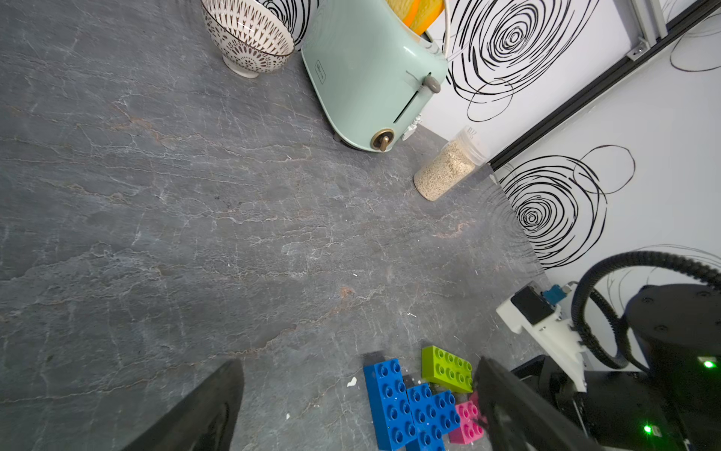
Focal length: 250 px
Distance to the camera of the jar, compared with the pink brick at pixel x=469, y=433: farther.
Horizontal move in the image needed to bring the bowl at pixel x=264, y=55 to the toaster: right.
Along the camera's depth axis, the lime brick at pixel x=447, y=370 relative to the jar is closer.
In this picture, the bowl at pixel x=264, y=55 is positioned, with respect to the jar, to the left.
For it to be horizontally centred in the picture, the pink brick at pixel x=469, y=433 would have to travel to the left.
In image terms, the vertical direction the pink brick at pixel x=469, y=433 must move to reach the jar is up.
